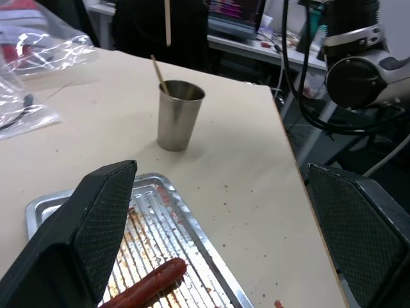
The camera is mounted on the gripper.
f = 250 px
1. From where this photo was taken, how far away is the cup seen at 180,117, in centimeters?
33.7 centimeters
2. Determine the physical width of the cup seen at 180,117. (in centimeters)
5.2 centimeters
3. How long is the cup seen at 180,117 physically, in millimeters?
102 millimeters
